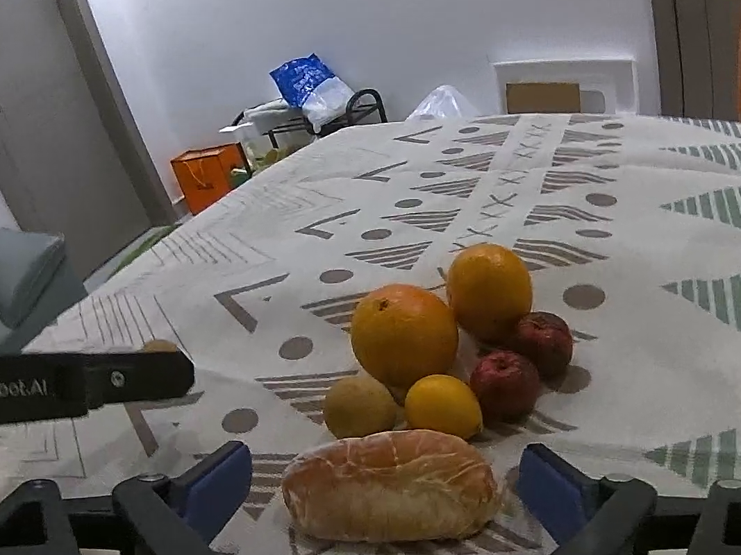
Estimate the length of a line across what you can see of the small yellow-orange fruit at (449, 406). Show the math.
Physical size ≈ 2.6 cm
Opposite edges: (405, 396), (481, 413)
Size in pixels = sqrt((481 - 405)^2 + (413 - 396)^2) = 78 px
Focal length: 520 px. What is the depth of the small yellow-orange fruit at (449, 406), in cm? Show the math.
Distance = focal length * physical size / size in pixels = 520 * 2.6 / 78 = 17.3 cm
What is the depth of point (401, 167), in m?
0.394
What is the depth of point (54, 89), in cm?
199.1
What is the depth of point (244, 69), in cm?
200.6
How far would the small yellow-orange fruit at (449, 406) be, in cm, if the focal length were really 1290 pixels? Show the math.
Distance = focal length * physical size / size in pixels = 1290 * 2.6 / 78 = 43.0 cm
